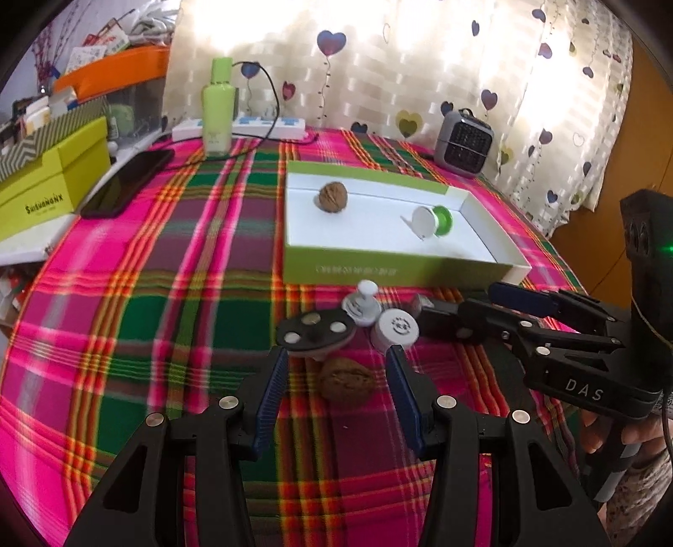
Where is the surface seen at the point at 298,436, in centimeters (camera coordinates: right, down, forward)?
(-1.9, 7.7, 11.6)

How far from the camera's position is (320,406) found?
0.426 feet

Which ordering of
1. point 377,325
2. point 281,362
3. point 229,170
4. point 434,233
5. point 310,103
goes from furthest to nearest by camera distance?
1. point 310,103
2. point 229,170
3. point 434,233
4. point 377,325
5. point 281,362

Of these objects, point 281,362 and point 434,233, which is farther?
point 434,233

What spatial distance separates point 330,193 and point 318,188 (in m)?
0.045

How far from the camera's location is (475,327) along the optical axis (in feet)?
0.463

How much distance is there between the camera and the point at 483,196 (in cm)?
41.1

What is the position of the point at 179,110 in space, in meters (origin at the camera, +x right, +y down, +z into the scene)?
(-0.353, -0.396, 0.404)

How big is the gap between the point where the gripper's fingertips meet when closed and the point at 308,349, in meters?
0.014

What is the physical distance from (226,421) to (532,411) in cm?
20.9

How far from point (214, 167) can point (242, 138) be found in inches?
5.13

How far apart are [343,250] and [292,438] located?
114 millimetres

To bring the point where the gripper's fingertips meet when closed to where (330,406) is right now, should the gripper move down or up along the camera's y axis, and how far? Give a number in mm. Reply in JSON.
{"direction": "down", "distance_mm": 31}

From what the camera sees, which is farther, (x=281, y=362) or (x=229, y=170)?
(x=229, y=170)

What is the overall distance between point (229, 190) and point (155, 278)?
0.135 meters

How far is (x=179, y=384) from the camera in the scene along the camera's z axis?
0.119 m

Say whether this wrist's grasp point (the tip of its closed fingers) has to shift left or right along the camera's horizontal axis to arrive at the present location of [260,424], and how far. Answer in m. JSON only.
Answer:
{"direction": "left", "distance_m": 0.023}

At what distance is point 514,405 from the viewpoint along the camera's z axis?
5.66 inches

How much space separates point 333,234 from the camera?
0.228 m

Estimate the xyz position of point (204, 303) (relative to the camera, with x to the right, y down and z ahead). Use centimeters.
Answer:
(-8.8, 1.1, 15.8)

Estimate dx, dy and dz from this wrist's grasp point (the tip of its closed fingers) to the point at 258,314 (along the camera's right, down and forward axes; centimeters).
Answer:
(-5.0, -1.7, 3.0)

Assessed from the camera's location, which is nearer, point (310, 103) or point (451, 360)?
point (451, 360)

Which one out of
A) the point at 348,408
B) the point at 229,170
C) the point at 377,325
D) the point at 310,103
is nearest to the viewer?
the point at 348,408

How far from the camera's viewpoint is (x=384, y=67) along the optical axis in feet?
1.387

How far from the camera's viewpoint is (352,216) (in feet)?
0.831

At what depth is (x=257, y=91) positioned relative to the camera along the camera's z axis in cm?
44.7

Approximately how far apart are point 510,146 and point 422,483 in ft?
2.784
